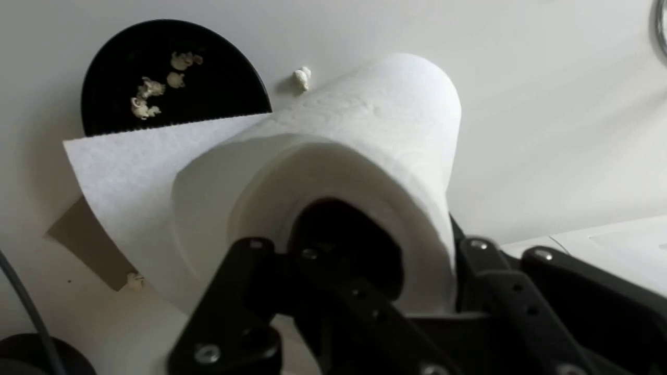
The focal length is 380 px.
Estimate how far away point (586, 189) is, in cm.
42.1
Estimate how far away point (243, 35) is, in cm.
38.9
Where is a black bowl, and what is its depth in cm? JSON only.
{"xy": [223, 92], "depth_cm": 40.0}
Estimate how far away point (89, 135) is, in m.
0.366
